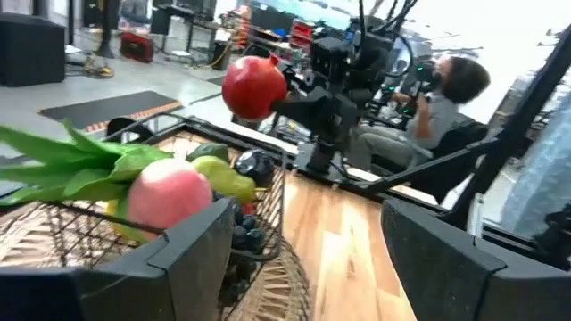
Q: If someone viewed this photo upside down, would the dark fruit located at (x=241, y=237) look lower than the red pomegranate located at (x=254, y=85) to them?
A: no
B: yes
A: A: no
Q: A crop window starts centred on the image; to bring it closer to the basket located at (x=42, y=226), should it slide right or left?
A: right
B: left
A: B: left
Q: If fog creeps into the image from the top edge, which of the dark fruit located at (x=241, y=237) or the red pomegranate located at (x=254, y=85) is swallowed first?
A: the dark fruit
B: the red pomegranate
A: B: the red pomegranate
